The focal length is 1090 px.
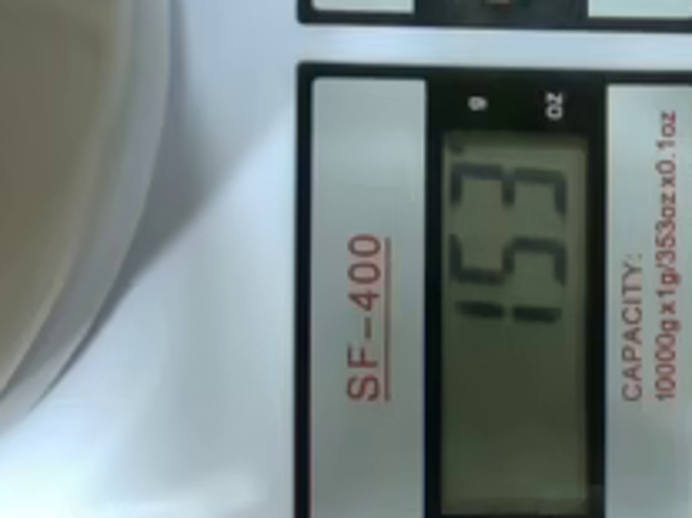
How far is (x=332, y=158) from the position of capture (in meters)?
0.15

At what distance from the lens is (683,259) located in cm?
14.3

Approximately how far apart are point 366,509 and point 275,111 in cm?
5.5

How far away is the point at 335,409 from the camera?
14.9 cm

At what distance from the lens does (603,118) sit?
0.482 feet

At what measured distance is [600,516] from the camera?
14.2cm

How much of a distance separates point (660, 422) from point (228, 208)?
2.55 inches

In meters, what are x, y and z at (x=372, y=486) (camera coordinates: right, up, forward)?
(0.004, -0.031, 0.147)

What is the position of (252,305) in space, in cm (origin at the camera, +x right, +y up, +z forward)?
(-1.2, -0.6, 15.2)

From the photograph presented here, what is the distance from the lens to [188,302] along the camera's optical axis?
0.15 meters

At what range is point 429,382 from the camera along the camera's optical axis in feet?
0.48

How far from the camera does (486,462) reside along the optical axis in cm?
14.5

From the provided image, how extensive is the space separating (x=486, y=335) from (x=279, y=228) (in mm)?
31

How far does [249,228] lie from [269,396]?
0.02 metres

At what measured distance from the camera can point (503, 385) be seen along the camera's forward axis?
0.477 ft

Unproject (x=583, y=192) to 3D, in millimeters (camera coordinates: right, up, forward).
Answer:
(32, 9, 146)

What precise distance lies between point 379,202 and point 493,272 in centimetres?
1.8
